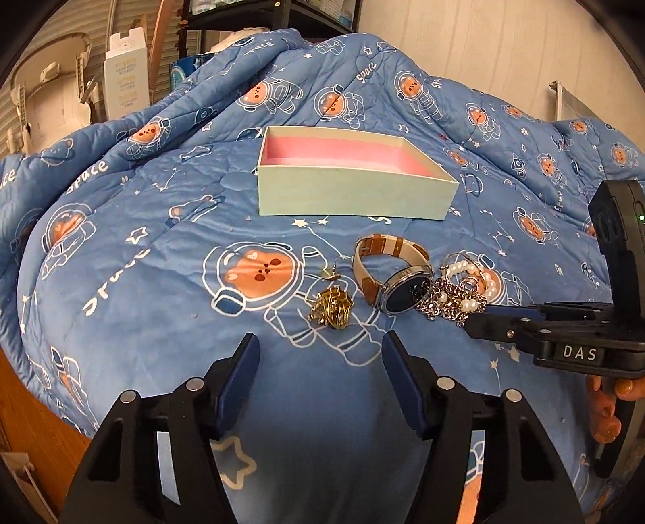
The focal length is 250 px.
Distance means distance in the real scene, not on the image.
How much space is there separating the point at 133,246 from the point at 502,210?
1.564 ft

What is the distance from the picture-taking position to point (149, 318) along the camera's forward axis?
0.400 feet

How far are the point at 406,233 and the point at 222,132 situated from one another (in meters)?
0.345

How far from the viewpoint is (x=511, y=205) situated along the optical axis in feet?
1.047

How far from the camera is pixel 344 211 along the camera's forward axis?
0.227 metres

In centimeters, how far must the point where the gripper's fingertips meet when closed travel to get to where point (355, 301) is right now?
3.8

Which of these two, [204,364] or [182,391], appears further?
[204,364]

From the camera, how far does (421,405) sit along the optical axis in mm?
64

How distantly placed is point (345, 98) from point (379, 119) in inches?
3.32

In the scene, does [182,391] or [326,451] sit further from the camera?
[326,451]

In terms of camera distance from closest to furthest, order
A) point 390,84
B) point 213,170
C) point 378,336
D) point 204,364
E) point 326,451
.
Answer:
point 326,451
point 204,364
point 378,336
point 213,170
point 390,84

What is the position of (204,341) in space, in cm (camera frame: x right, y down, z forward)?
(-6.4, 3.8, 12.1)

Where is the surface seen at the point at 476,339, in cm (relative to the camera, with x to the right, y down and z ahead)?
(11.0, 4.9, 14.6)

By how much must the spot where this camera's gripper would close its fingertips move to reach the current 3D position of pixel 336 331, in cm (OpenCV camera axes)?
(0.8, 0.0, 0.9)

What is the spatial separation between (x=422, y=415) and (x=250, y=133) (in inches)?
17.77

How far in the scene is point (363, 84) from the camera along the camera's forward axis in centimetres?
38.7

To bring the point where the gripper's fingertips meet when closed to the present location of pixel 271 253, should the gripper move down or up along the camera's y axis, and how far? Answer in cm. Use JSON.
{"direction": "up", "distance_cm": 4.8}

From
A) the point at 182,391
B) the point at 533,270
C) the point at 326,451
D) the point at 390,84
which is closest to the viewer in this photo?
the point at 182,391

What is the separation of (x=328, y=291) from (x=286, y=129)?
253 mm

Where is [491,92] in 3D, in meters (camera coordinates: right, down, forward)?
(0.913, -0.964, 0.826)

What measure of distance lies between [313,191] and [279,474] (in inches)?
7.98

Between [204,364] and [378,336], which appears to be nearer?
[204,364]

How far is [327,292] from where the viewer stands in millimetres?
144

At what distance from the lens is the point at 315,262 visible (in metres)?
0.179

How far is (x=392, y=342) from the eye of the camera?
4.14 inches

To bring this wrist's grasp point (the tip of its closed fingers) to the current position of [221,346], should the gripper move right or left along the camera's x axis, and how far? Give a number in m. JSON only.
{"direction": "left", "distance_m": 0.053}

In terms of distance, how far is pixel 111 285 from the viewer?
131 millimetres
